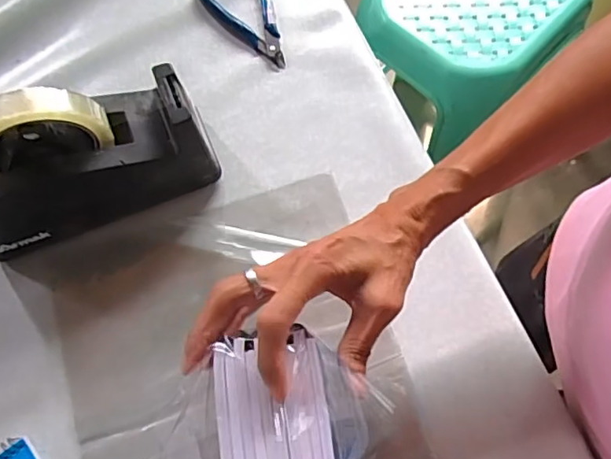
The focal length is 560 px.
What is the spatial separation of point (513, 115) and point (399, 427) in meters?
0.24

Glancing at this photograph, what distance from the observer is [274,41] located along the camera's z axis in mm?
536

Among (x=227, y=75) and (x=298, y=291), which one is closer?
(x=298, y=291)

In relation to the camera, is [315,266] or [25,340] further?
[25,340]

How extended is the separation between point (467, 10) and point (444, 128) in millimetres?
179

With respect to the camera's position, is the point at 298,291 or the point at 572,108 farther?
the point at 572,108

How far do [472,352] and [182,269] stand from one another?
24.3 centimetres

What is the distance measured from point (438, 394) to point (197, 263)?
0.22 m

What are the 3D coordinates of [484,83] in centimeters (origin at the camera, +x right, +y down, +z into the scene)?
(26.2, -21.3, 82.3)

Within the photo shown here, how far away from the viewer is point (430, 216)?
0.34 m

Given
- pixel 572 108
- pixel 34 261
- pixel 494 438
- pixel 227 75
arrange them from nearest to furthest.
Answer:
1. pixel 572 108
2. pixel 494 438
3. pixel 34 261
4. pixel 227 75

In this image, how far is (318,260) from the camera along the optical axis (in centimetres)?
30.8

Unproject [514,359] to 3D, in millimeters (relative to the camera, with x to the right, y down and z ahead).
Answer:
(162, 101, 432)

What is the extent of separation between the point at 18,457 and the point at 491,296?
0.39m

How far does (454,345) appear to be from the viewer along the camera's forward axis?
44.0cm

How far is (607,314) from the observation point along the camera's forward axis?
1.153ft

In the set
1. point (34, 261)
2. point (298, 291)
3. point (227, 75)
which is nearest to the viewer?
point (298, 291)

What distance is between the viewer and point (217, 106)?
1.708ft

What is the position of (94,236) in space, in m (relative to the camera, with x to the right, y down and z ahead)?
(-0.179, 0.006, 0.473)

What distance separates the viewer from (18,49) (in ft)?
1.77

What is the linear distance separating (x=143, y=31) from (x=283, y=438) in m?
0.43

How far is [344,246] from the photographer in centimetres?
32.1

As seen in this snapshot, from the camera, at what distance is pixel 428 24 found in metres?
0.84
